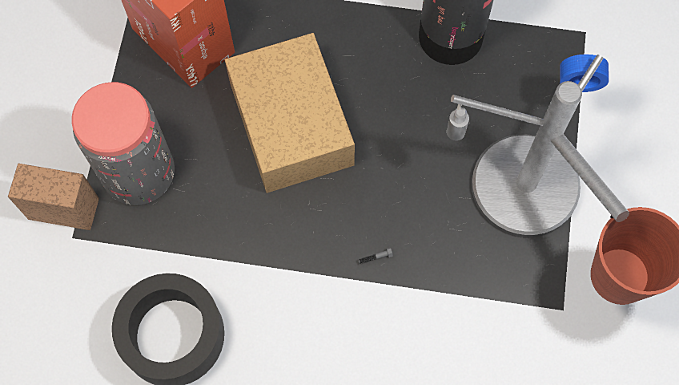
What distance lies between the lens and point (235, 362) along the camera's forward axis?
1.089 m

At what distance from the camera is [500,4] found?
1.234 meters

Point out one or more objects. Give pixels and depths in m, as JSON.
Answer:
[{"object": "plug", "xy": [457, 124], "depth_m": 0.984}]

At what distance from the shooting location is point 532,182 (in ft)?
3.631

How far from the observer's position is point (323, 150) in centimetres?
110.2

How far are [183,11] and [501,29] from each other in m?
0.388

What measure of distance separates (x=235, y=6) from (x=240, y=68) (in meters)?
0.132

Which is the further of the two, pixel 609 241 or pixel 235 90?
pixel 235 90

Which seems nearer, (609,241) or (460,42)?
(609,241)

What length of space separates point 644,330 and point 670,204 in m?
0.148

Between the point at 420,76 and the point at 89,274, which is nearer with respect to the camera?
the point at 89,274

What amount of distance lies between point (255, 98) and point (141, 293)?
0.242 metres

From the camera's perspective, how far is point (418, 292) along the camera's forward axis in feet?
3.655

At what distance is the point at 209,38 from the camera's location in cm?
113.9

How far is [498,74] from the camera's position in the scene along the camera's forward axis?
120.2 cm

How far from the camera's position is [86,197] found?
3.620 feet

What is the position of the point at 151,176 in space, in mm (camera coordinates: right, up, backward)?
(-198, 17, -1089)

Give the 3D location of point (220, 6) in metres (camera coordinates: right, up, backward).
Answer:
(-0.127, 0.199, -1.105)
